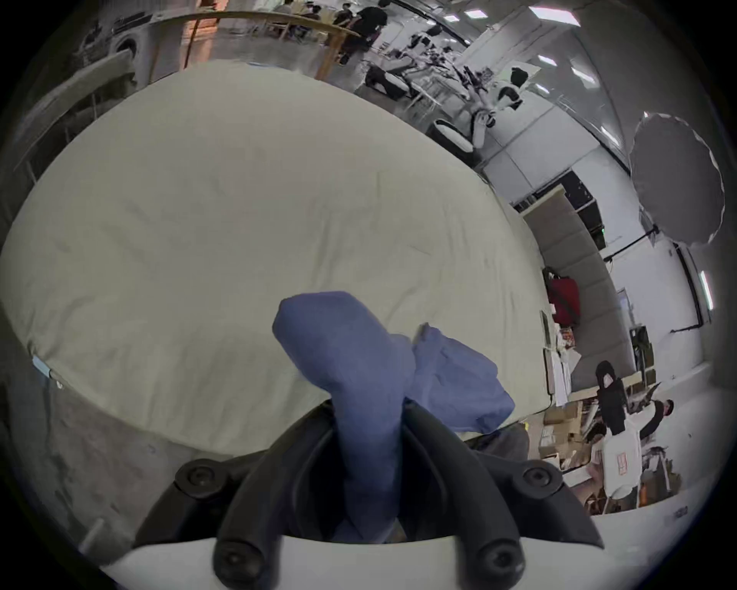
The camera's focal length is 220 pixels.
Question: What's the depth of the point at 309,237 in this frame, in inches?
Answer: 11.5 inches

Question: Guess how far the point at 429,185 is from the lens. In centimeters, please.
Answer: 56.1 centimeters

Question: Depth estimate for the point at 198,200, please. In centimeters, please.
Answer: 22.4 centimeters

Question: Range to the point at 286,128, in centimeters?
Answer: 37.2 centimeters

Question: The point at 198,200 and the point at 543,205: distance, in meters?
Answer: 1.624 meters

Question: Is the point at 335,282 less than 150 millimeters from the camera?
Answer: no

